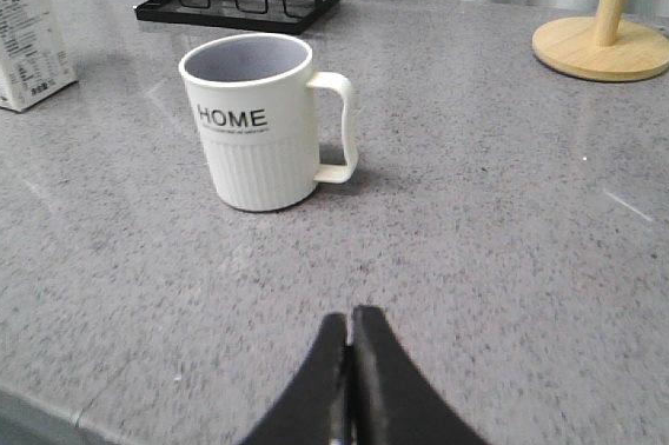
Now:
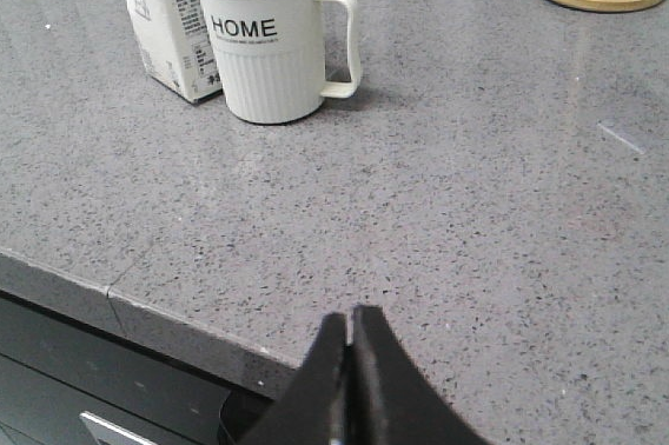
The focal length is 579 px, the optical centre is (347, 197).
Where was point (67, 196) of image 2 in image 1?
[40, 299]
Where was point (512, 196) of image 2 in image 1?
[523, 300]
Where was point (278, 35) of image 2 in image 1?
[269, 125]
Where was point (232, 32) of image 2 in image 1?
[219, 122]
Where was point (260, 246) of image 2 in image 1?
[248, 363]
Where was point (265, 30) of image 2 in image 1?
[255, 120]
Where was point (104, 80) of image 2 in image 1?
[87, 159]
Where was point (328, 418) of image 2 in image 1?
on the gripper
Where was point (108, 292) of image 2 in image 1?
[78, 422]
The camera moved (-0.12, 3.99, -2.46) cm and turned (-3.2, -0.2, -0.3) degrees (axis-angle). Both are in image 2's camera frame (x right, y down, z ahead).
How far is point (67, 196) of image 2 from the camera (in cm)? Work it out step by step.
Same point in image 1: (40, 299)
Lens distortion: small
Corrected for the turn = (40, 299) rotated by (3.2, 0.2, 0.3) degrees = (45, 264)
Disparity in y = 264 - 196 = 68 px
Pixels from centre = 264 - 197 = 67 px
Depth = (focal length * move down - pixels from centre * move ahead) / disparity = (579 * 3.99 - 67 * (-2.46)) / 68 = (2310.21 - (-164.82)) / 68 = 2475.03 / 68 = 36.4 cm
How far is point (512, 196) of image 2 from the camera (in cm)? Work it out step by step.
Same point in image 1: (523, 300)
Lens distortion: small
Corrected for the turn = (523, 300) rotated by (3.2, 0.2, 0.3) degrees = (523, 268)
Disparity in y = 268 - 196 = 72 px
Pixels from centre = 268 - 197 = 71 px
Depth = (focal length * move down - pixels from centre * move ahead) / disparity = (579 * 3.99 - 71 * (-2.46)) / 72 = (2310.21 - (-174.66)) / 72 = 2484.87 / 72 = 34.5 cm
